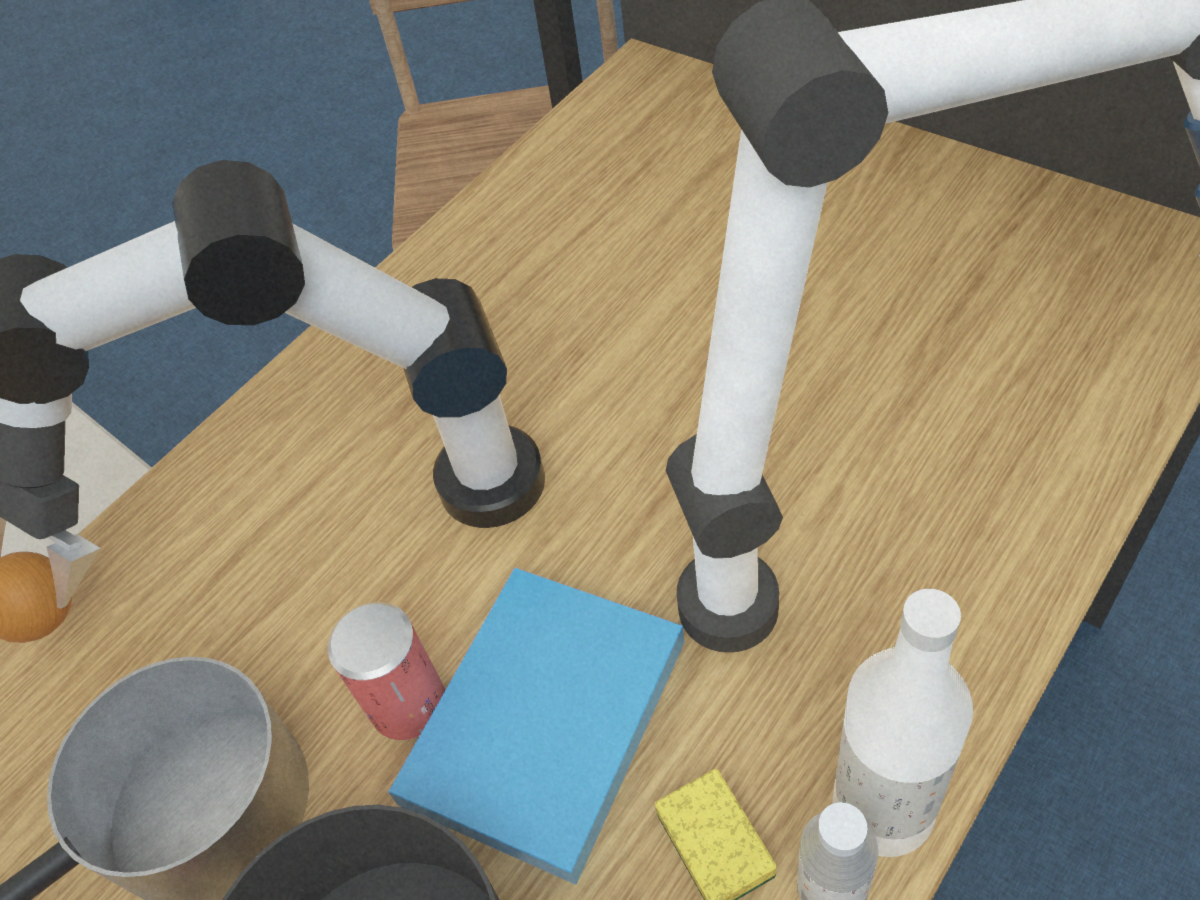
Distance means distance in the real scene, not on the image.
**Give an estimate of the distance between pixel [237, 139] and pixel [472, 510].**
~220.8 centimetres.

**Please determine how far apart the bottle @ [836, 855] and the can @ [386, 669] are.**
~34.5 centimetres.

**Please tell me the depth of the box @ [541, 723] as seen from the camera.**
~87.8 centimetres.

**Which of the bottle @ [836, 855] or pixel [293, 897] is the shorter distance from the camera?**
The bottle @ [836, 855].

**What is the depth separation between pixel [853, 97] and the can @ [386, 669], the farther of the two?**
~29.5 centimetres.

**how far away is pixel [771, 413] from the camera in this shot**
~72.4 centimetres.

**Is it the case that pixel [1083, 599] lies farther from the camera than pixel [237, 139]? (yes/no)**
No.

